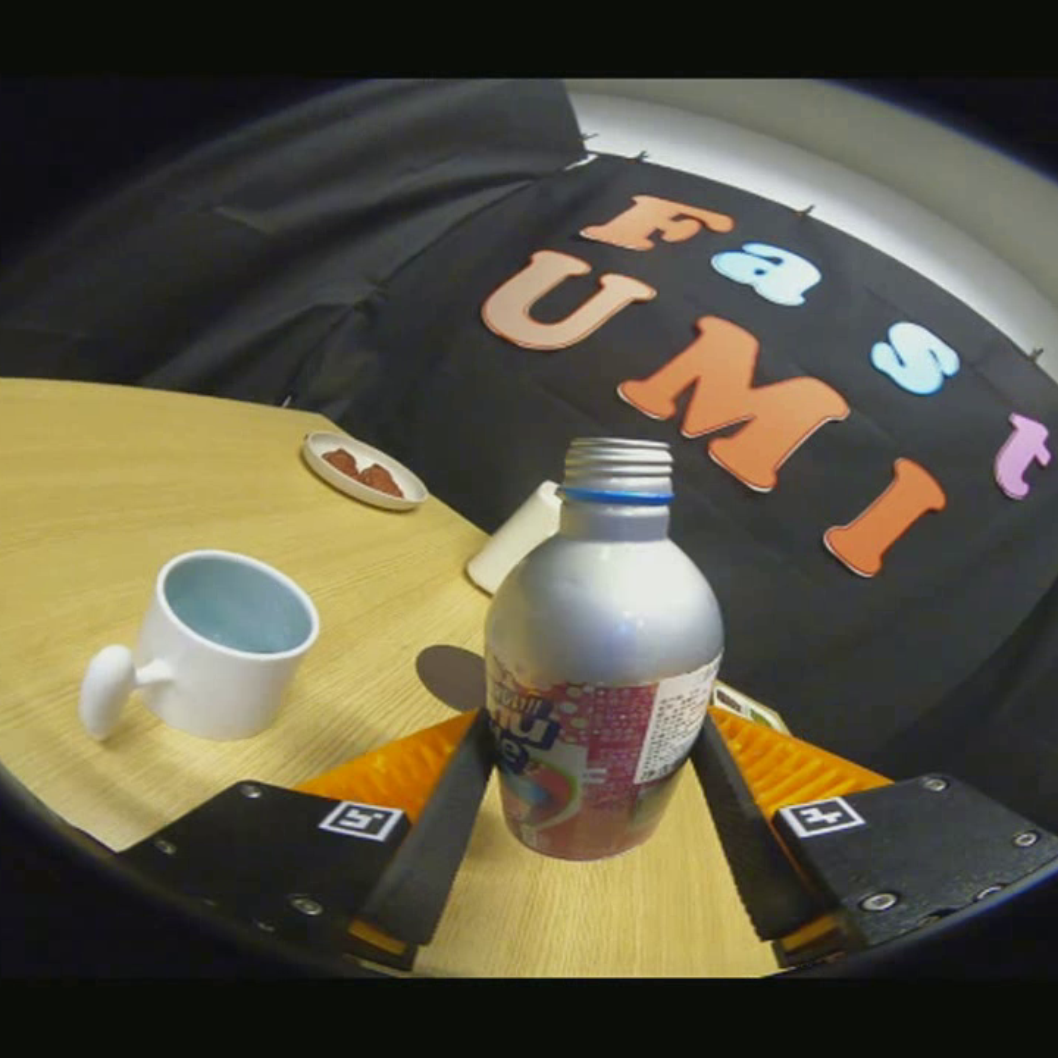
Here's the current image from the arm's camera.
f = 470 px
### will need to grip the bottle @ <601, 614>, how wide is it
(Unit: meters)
About 0.062m

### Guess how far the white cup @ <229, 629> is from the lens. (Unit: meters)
About 0.201m

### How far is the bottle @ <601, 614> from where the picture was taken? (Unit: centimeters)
About 10.8cm

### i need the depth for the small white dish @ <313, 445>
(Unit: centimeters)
About 62.5cm

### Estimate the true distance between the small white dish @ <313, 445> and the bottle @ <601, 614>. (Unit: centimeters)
About 68.3cm

